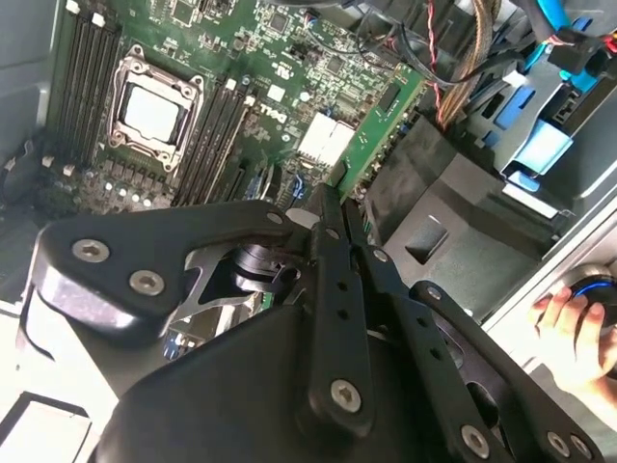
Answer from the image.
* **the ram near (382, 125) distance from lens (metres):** 0.158
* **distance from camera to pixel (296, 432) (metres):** 0.063
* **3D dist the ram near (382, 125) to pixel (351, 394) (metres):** 0.118
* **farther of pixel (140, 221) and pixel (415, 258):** pixel (415, 258)
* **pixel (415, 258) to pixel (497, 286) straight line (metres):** 0.062
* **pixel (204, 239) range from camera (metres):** 0.094
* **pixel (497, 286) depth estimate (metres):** 0.272
